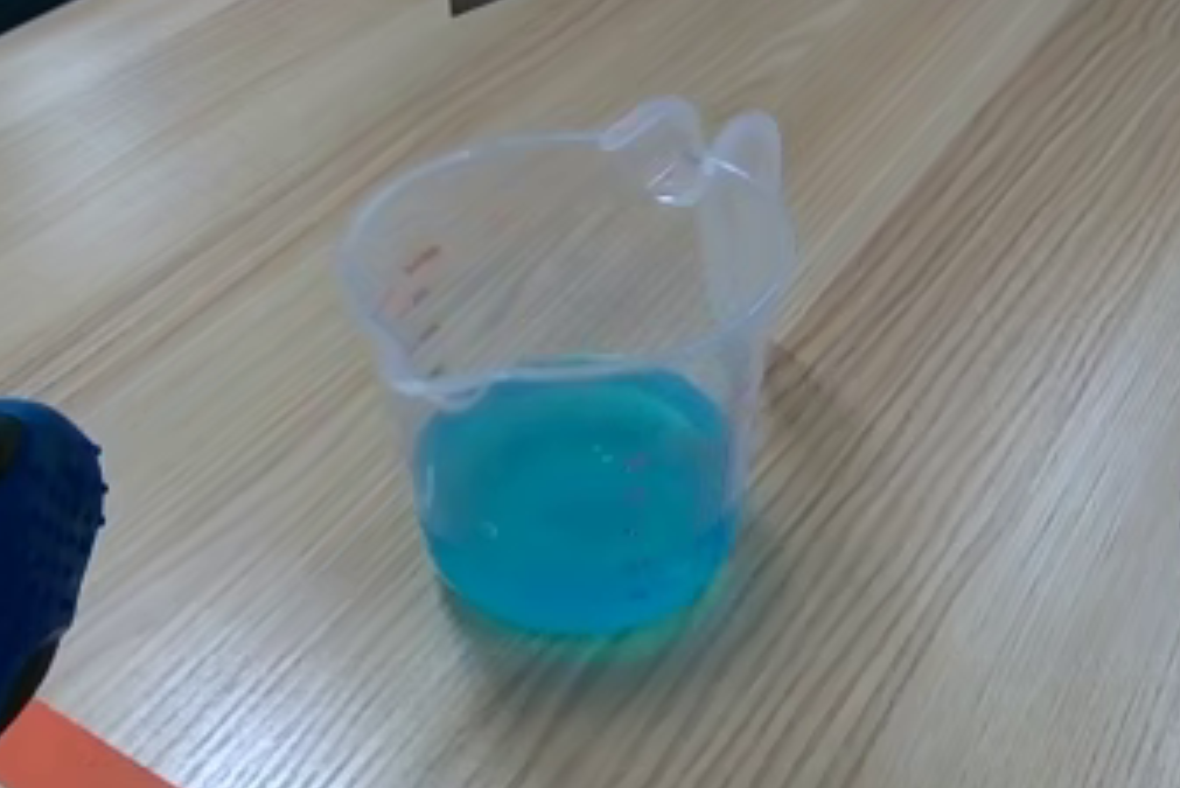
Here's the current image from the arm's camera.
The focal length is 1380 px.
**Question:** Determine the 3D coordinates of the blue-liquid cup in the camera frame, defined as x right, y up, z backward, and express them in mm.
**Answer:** (8, 27, -339)

